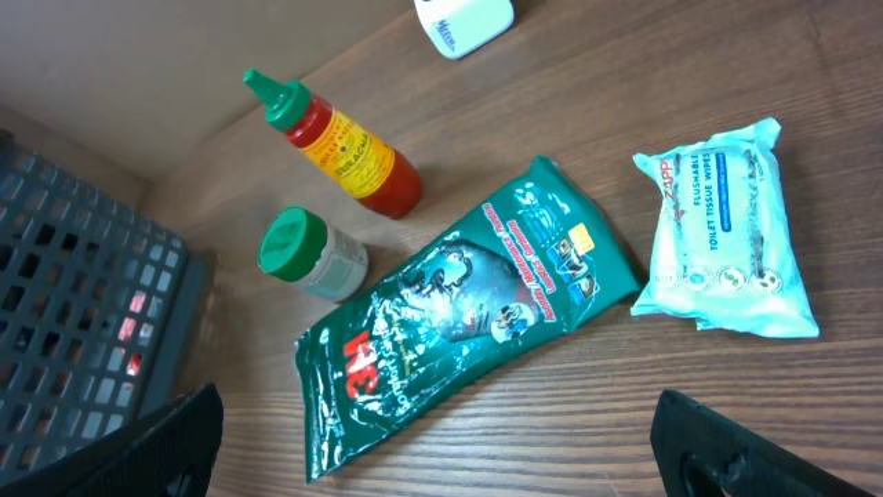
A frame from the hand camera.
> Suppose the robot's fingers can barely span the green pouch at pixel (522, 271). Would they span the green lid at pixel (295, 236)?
yes
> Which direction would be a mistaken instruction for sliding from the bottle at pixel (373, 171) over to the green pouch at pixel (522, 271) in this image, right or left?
left
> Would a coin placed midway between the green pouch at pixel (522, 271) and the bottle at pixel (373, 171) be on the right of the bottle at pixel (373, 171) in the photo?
yes
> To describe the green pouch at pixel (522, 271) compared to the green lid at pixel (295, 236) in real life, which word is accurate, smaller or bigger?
bigger
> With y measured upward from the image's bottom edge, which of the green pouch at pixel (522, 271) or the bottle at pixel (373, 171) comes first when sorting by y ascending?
the green pouch
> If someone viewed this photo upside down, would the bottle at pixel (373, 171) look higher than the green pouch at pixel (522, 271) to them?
no
